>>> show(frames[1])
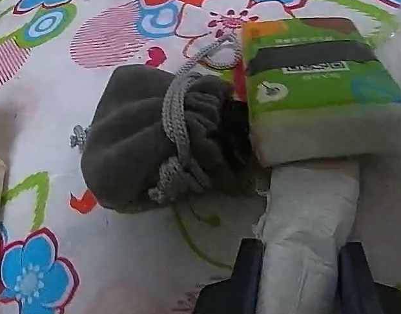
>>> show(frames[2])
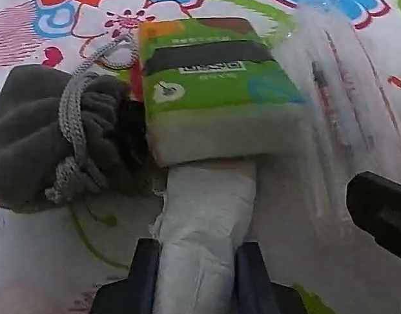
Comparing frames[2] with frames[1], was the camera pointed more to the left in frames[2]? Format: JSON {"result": "no"}
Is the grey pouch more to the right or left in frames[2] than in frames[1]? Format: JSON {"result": "left"}
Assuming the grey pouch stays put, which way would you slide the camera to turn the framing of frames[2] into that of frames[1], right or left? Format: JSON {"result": "left"}
